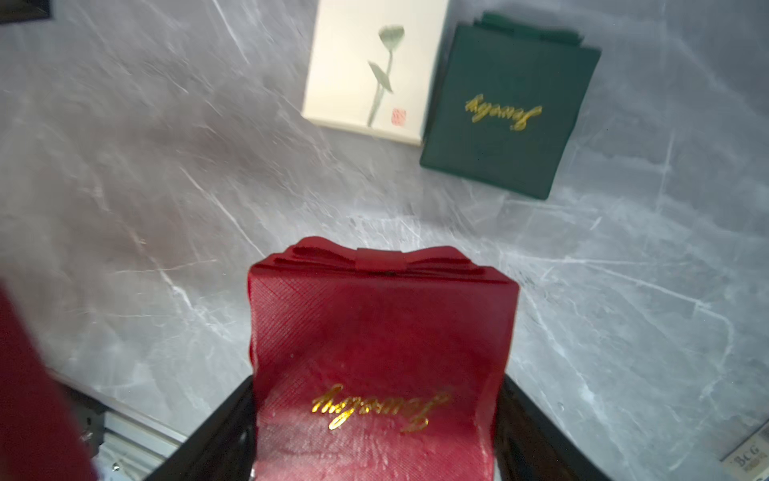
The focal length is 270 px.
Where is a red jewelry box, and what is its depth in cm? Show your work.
Position in the image: (345, 339)
Edges: (251, 359), (506, 359)
Span in the image = 506 - 251 = 255 px
Real span ≈ 7.4 cm
Distance from the camera = focal length × real span / span in the image = 270 × 7.4 / 255 = 7.8 cm
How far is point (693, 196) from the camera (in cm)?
18.6
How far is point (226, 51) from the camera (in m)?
0.240
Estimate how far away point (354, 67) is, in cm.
18.3
